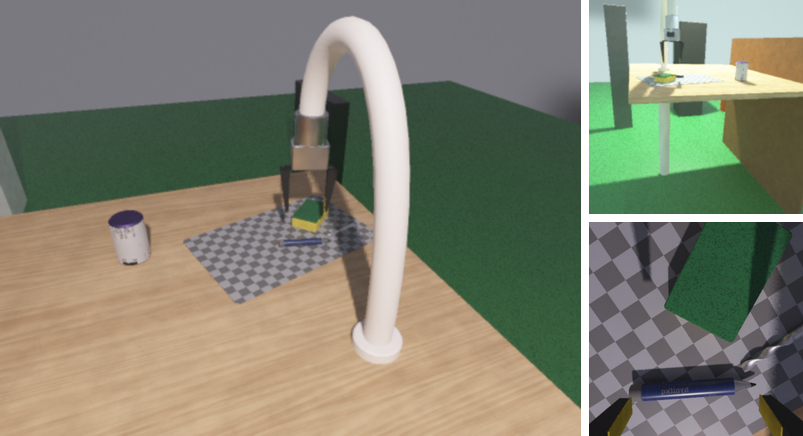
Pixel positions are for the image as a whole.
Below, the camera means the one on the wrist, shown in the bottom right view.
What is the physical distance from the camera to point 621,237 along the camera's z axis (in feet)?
0.694

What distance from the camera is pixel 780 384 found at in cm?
23.1

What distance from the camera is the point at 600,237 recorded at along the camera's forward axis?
21.1 cm

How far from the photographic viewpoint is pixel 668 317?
8.72 inches

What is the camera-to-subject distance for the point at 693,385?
0.706ft

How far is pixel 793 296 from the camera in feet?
0.716

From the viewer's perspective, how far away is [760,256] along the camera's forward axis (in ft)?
0.593

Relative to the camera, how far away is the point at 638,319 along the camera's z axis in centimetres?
22.2

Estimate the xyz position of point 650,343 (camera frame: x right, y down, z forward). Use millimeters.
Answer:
(-47, 15, 225)

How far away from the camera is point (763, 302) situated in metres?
0.219
